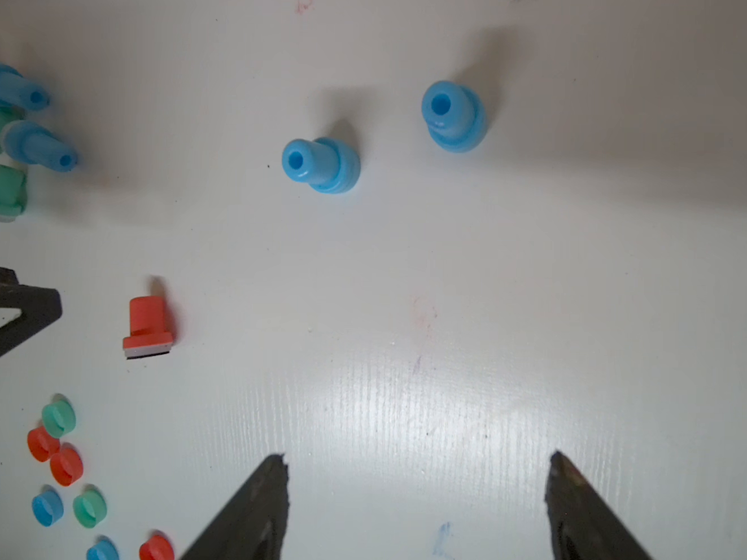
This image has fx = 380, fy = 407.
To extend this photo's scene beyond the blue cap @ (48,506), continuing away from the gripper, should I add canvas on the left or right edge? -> left
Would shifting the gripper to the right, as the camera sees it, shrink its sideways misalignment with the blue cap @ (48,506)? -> no
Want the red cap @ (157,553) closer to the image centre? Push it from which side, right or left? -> left
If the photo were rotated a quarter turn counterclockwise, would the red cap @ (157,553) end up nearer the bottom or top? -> bottom
